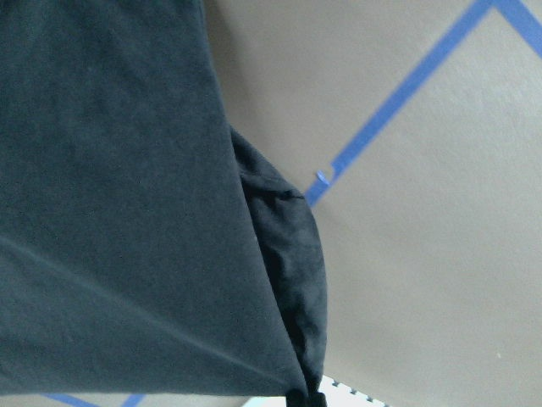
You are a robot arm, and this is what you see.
From the camera's point of view, is pixel [480, 334] or pixel [10, 148] farther away? pixel [480, 334]
Can you estimate how far pixel [480, 334] is from pixel [199, 38]? about 29.6 cm
how about pixel [469, 301], is it farther than 10 cm from the camera yes
Q: distance between pixel [419, 158] and pixel [469, 301]? about 12.9 cm
